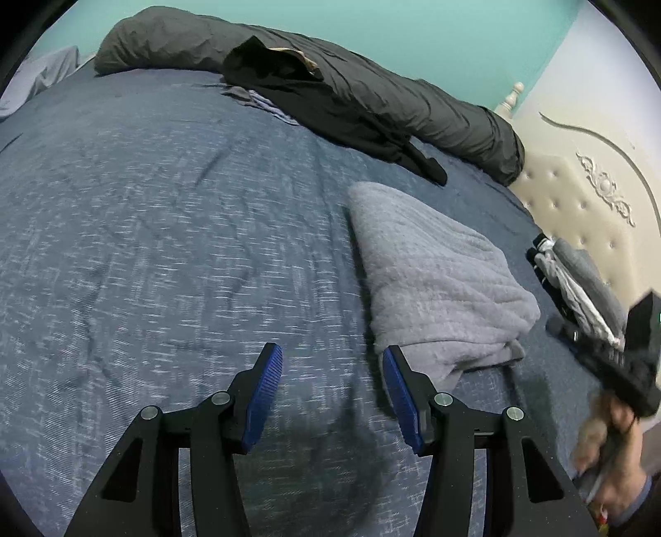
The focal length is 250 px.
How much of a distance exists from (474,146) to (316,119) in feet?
2.389

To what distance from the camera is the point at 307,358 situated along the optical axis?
181 mm

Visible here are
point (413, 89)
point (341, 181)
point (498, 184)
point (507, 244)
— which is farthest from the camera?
point (498, 184)

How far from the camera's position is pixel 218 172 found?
10.03 inches

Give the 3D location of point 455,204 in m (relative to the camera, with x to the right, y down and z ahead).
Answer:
(0.294, -0.177, 0.530)

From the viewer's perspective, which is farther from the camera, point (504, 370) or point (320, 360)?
point (504, 370)

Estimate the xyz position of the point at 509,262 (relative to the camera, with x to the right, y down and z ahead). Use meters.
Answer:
(0.408, -0.040, 0.477)

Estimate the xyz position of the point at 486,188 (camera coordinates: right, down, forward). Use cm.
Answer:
(58.5, -34.5, 78.6)

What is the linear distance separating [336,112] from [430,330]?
557 mm

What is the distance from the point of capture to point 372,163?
45.7 centimetres

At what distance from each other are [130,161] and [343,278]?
292 millimetres

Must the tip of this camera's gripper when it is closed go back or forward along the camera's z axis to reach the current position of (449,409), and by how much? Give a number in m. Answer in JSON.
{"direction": "back", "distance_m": 0.063}

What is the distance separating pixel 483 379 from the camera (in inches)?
9.66

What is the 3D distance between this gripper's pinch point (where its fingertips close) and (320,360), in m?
0.060

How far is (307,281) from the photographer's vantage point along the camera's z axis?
219 mm

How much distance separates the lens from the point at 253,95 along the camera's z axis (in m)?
0.420

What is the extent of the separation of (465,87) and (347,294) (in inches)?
51.52

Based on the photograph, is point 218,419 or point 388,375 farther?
point 388,375

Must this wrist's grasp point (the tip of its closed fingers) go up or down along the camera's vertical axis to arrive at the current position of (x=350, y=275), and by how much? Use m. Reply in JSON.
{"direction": "up", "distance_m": 0.039}

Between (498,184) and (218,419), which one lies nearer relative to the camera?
(218,419)

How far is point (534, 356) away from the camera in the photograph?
31.3 centimetres

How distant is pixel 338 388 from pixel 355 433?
3.8 cm

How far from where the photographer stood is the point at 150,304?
14.8 cm

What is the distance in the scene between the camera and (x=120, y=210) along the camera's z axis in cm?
17.1

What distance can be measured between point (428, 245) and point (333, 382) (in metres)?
0.143

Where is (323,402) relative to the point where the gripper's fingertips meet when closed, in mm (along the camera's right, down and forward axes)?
(-6, 54, 36)

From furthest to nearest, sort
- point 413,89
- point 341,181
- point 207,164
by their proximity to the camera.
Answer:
point 413,89 > point 341,181 > point 207,164
